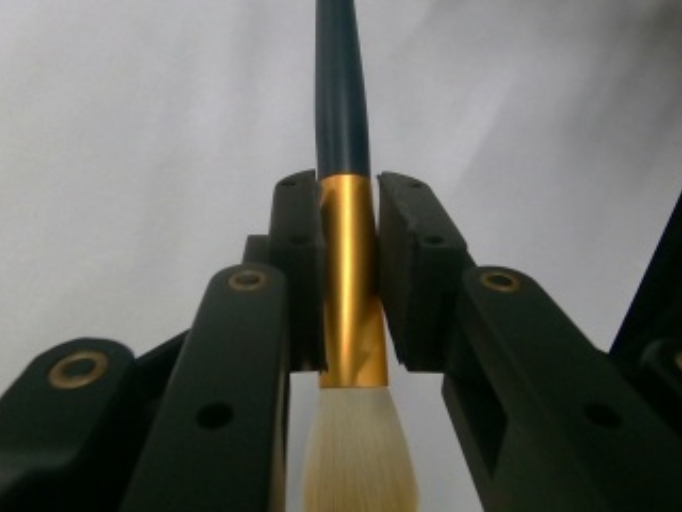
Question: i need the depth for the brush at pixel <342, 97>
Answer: 11.5 cm.

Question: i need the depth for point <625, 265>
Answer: 21.1 cm.

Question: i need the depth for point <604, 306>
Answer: 20.5 cm.

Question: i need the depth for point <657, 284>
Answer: 28.0 cm.

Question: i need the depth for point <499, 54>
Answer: 22.0 cm.

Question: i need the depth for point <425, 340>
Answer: 9.2 cm.

